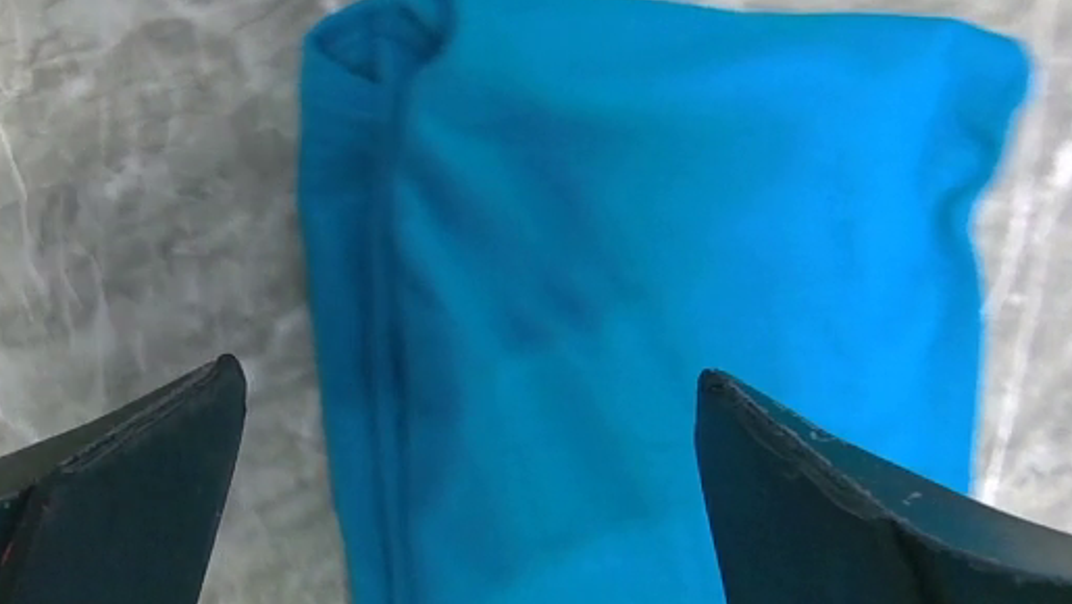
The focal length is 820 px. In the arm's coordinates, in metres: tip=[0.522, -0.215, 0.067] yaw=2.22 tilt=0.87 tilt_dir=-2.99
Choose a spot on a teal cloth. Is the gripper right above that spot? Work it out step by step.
Teal cloth: at (577, 198)
Where the gripper would land: (403, 352)
Offset right in the picture ≈ 0.040 m
Offset up in the picture ≈ 0.033 m
Picture right, in the arm's axes = (cos(yaw), sin(yaw)) = (cos(2.22), sin(2.22)) = (-0.605, 0.797)
Picture up, in the arm's axes = (-sin(yaw), cos(yaw)) = (-0.797, -0.605)
Move = offset right × picture right + offset up × picture up = 0.040 × (-0.605, 0.797) + 0.033 × (-0.797, -0.605) = (-0.051, 0.012) m
New position = tip + move = (0.522, -0.215) + (-0.051, 0.012) = (0.471, -0.203) m
Length of the move = √((-0.051)² + 0.012²) = 0.052 m
Lined up (within 0.02 m)? 0.052 ≥ 0.02, so no
